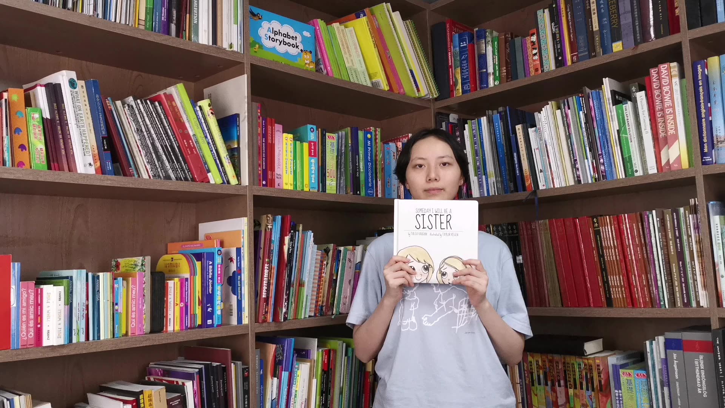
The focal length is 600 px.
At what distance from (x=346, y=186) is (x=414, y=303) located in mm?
720

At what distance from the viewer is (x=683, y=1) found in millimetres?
1857

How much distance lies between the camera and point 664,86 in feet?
6.12

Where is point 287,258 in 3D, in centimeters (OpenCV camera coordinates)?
(-25, 18, 198)

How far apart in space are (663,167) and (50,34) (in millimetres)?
1849

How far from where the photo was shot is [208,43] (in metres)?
1.89

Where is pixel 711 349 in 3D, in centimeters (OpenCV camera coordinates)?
(100, 42, 172)

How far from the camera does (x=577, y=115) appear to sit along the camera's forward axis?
2.05m

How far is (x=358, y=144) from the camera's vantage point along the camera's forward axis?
2314 millimetres

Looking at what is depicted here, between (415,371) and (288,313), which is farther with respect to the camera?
(288,313)

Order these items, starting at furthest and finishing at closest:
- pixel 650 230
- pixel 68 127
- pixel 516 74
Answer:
pixel 516 74 → pixel 650 230 → pixel 68 127

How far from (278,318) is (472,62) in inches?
51.3

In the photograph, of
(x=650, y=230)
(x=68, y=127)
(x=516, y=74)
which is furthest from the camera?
(x=516, y=74)

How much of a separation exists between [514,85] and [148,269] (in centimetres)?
146

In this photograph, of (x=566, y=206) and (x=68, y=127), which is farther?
(x=566, y=206)

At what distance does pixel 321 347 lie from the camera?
2.12 metres

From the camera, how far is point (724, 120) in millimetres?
1747

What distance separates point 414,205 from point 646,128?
0.85 meters

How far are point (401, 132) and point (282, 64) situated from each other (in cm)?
77

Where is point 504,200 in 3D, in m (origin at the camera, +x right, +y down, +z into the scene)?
(0.53, -0.01, 2.26)

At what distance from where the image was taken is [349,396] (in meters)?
2.12

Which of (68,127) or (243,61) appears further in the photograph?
(243,61)

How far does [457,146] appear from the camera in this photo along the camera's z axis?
1840 mm
